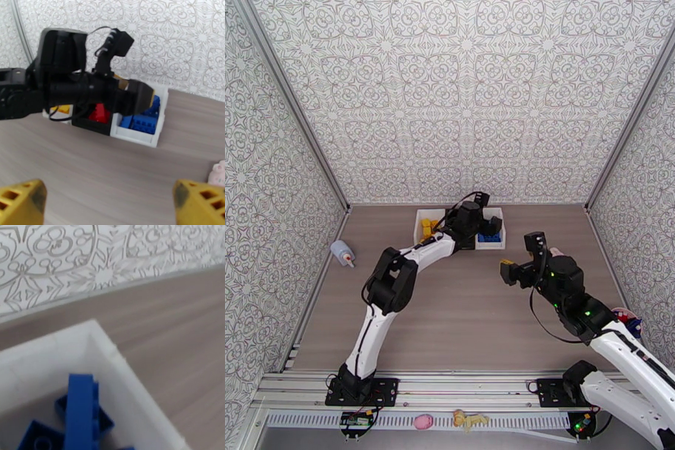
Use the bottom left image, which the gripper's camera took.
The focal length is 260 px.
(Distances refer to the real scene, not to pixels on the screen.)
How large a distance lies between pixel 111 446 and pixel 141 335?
14.6 centimetres

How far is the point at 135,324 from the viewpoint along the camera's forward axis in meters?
0.326

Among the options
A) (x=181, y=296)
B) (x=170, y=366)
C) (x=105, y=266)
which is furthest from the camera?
(x=181, y=296)

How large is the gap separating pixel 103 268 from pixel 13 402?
8.99 inches

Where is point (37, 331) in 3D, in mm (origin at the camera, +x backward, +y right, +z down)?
(-288, -87, -7)

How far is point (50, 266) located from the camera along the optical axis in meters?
0.304

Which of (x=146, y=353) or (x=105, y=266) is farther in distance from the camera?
(x=105, y=266)

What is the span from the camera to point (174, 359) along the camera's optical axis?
0.304m

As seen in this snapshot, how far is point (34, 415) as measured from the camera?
0.221 m

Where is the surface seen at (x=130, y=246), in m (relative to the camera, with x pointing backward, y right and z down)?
(-0.351, 0.026, -0.131)

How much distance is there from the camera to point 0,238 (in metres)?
0.236

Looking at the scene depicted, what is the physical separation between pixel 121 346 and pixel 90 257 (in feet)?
0.416

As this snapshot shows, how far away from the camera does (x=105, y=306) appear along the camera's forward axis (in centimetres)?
33.6

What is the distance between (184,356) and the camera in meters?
0.309

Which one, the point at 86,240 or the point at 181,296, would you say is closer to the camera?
the point at 86,240

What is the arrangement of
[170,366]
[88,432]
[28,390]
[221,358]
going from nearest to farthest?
[88,432] < [28,390] < [170,366] < [221,358]

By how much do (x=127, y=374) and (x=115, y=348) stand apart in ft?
0.076

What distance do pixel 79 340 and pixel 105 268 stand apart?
0.611 feet

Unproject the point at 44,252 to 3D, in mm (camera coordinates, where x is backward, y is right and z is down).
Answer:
(-283, -79, -101)

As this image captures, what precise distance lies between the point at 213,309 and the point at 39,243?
0.911ft

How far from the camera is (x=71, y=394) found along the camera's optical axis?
0.605 ft

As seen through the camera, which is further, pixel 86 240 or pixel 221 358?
pixel 221 358

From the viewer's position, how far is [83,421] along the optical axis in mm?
175
